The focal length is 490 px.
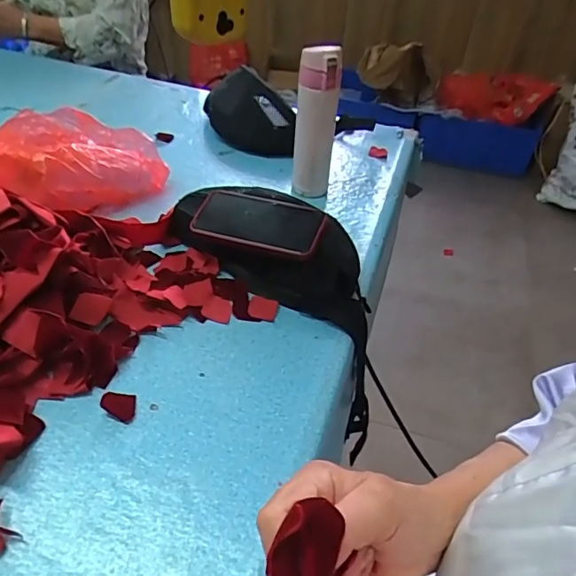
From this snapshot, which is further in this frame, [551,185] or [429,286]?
[551,185]

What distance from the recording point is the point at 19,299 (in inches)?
19.85

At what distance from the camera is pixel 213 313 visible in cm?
58.7

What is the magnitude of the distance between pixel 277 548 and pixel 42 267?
1.331ft

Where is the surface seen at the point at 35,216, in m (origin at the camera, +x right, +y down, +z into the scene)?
(-0.287, -0.081, 0.559)

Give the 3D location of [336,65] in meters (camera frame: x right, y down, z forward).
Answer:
(0.063, -0.291, 0.643)

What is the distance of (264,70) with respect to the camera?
261.8cm

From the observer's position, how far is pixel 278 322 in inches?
23.05

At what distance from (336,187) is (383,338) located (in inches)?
28.06

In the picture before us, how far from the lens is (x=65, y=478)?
1.411 ft

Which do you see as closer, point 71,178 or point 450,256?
point 71,178

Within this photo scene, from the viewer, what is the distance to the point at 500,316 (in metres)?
1.653

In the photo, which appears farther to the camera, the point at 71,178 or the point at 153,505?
the point at 71,178

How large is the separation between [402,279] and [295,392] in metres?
1.239

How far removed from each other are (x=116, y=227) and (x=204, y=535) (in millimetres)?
401

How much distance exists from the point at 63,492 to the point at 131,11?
120.6 cm

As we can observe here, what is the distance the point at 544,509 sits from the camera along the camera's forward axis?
26.2cm

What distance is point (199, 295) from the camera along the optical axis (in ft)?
1.956

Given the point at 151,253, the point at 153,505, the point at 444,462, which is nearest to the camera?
the point at 153,505

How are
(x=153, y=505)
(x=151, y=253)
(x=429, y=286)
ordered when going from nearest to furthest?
(x=153, y=505) → (x=151, y=253) → (x=429, y=286)

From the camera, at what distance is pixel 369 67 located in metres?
2.233

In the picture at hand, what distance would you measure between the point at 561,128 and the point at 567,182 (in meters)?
0.266

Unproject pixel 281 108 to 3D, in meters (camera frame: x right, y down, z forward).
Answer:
(-0.012, -0.313, 0.857)
